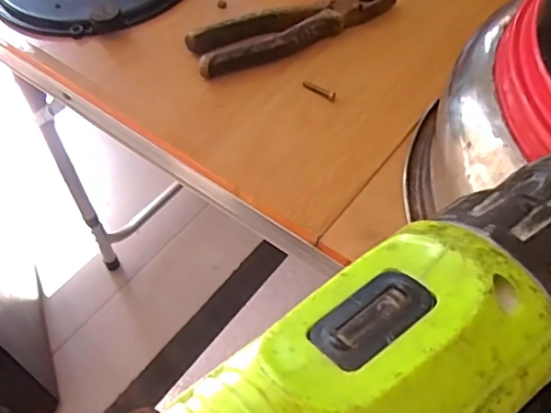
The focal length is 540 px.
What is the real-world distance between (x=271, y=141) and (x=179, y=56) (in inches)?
4.33

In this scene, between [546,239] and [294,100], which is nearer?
[546,239]

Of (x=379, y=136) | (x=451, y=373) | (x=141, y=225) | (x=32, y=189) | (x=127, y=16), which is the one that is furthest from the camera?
(x=32, y=189)

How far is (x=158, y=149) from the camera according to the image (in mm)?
371

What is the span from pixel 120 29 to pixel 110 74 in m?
0.047

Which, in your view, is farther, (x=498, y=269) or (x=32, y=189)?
(x=32, y=189)

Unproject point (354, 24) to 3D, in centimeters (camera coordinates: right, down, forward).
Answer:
(6.0, -14.2, 42.9)

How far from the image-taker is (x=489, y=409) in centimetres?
12.1

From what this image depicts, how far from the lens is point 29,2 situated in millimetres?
434

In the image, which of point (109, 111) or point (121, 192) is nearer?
point (109, 111)

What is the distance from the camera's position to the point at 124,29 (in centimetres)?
42.9

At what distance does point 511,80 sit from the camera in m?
0.270

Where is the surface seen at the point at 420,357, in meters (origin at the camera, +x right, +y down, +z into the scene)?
(0.029, 0.031, 0.114)

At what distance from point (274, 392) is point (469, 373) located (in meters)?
0.042

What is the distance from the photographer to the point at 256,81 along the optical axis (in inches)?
15.59

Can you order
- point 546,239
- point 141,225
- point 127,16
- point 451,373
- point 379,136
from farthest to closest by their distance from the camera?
point 141,225 → point 127,16 → point 379,136 → point 546,239 → point 451,373

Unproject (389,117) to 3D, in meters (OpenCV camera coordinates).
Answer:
(0.077, -0.061, 0.378)

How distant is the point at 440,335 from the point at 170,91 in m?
0.316

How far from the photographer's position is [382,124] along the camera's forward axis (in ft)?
1.232

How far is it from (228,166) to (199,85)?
0.079 metres

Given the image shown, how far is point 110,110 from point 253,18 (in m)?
0.129

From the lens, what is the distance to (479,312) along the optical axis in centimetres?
12.0

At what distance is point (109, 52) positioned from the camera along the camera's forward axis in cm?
41.9
